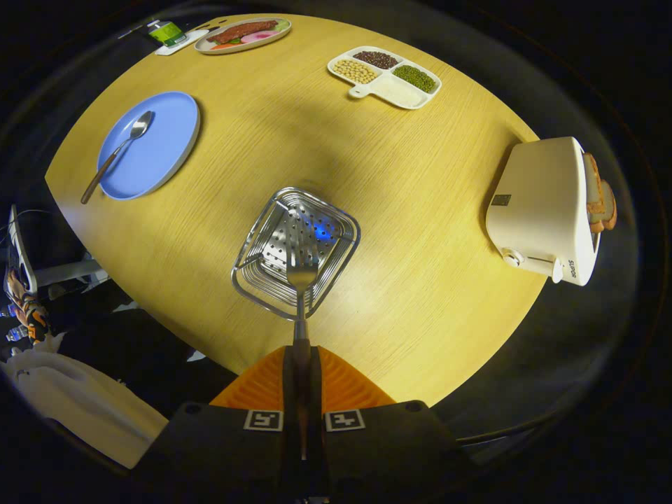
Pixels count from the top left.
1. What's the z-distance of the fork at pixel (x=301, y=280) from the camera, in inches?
approximately 7.1 in
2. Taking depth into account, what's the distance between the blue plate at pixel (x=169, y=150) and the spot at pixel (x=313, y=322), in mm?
approximately 341 mm
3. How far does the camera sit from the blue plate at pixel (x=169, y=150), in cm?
approximately 23.2 cm
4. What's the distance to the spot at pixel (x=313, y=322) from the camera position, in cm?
approximately 27.1 cm
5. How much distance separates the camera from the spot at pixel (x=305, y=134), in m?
approximately 0.255 m
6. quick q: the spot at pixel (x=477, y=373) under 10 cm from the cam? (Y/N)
N
